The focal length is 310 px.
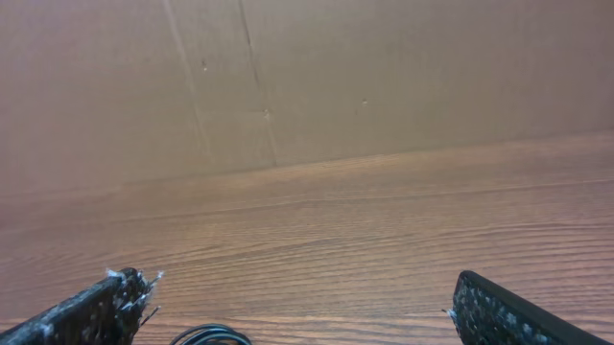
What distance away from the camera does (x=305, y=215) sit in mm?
474

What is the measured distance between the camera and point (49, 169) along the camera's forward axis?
749 millimetres

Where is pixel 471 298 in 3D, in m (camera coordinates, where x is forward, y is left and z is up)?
(0.086, -0.047, -0.036)

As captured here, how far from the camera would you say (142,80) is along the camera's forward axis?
624mm

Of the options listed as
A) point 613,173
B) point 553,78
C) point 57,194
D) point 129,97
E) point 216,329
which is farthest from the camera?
point 57,194

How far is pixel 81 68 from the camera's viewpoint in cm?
63.1

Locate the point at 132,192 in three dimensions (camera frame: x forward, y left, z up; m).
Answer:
(0.676, 0.374, -0.047)

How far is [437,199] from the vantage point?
446mm

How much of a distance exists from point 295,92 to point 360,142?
161 millimetres

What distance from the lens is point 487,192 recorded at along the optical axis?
1.447 ft

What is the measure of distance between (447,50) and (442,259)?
371 millimetres

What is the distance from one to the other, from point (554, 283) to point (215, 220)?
0.44 m

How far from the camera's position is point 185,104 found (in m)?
0.64

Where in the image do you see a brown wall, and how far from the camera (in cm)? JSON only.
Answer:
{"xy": [385, 78], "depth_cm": 56.6}

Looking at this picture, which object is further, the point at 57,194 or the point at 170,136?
the point at 57,194

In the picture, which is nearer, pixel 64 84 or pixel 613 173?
pixel 613 173

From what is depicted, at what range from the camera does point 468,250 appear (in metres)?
0.35

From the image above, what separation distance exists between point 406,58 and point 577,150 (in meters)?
0.31
